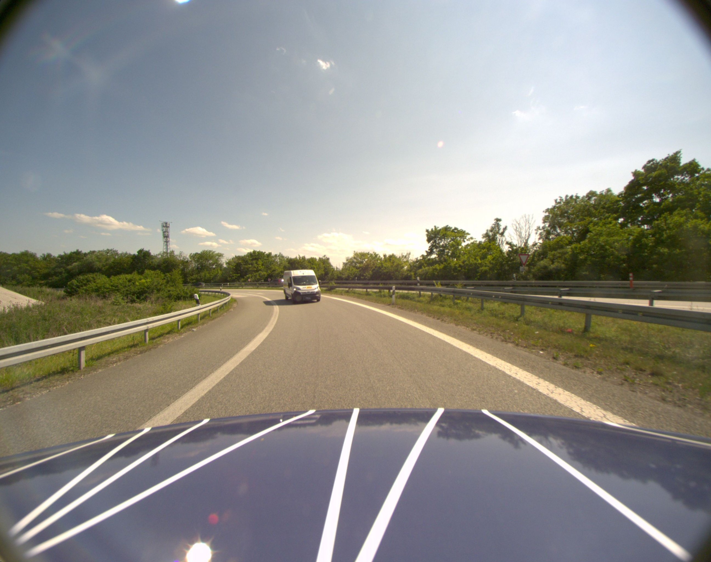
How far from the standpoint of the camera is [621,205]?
20.8 m

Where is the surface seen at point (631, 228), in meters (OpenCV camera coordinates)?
(18.44, -3.70, 16.75)

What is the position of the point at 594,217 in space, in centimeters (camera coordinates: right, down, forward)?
(2084, -579, 2196)

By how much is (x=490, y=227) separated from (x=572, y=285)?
50.5ft

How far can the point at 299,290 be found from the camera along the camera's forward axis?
17.7 metres

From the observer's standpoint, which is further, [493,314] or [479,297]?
[479,297]

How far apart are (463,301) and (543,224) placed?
2114 centimetres

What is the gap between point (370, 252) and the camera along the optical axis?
189 feet

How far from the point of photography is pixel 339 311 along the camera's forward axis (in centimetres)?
1342

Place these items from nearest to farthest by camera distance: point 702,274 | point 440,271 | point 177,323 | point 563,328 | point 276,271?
point 563,328 < point 177,323 < point 702,274 < point 440,271 < point 276,271

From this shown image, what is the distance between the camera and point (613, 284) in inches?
564

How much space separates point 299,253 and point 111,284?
40350mm

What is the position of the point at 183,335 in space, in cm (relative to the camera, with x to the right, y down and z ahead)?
(-637, 190, 915)

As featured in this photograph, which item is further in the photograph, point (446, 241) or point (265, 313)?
point (446, 241)

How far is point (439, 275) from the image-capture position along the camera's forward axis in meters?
30.1

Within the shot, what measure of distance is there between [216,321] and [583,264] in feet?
76.4

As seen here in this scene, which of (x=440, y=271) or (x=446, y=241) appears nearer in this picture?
(x=440, y=271)

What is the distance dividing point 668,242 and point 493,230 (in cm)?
1654

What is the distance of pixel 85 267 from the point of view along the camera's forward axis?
79.2 m

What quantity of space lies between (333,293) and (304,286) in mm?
8918

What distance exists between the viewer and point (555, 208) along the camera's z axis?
1015 inches

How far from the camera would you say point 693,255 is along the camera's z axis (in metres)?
13.0

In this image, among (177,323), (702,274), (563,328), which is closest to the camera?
(563,328)
